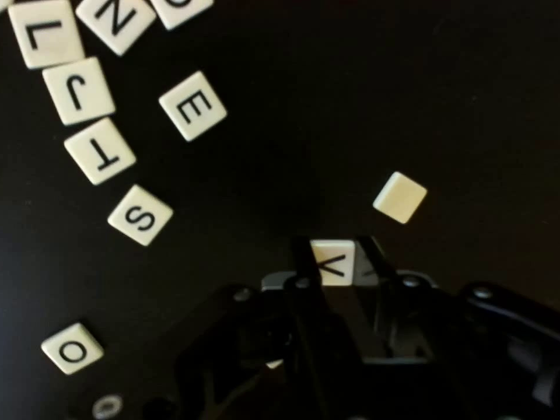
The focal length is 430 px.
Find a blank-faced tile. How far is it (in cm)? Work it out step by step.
Position in the image: (401, 198)
Endpoints: (388, 216), (412, 179)
Span in the image = sqrt((412 - 388)^2 + (216 - 179)^2) = 44 px
Physical span: about 2.0 cm
Distance from the camera = focal length * physical span / span in the image = 430 * 2.0 / 44 = 19.5 cm
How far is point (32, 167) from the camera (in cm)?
15.8
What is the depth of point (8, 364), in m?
0.19
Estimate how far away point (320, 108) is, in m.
0.17
